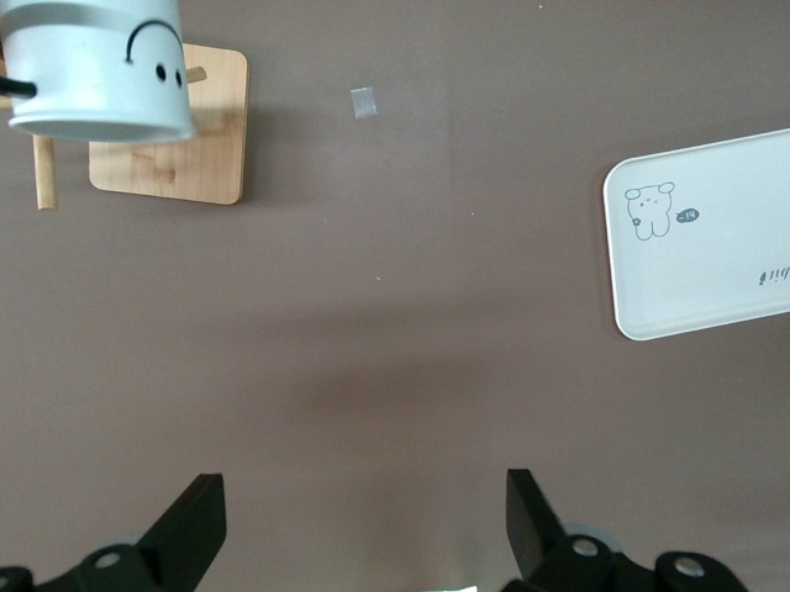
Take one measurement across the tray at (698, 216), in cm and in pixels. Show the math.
True size ≈ 22.2 cm
Opposite edges: (688, 148), (721, 325)
Size in the image = √((721 - 688)² + (325 - 148)²) = 180 px
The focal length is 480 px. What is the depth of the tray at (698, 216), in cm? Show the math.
Depth = focal length × true size / size in the image = 480 × 22.2 / 180 = 59.2 cm
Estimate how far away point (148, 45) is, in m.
0.259
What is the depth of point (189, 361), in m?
0.566
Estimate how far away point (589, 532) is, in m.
0.642
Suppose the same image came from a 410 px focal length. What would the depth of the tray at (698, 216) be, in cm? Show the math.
Depth = focal length × true size / size in the image = 410 × 22.2 / 180 = 50.6 cm
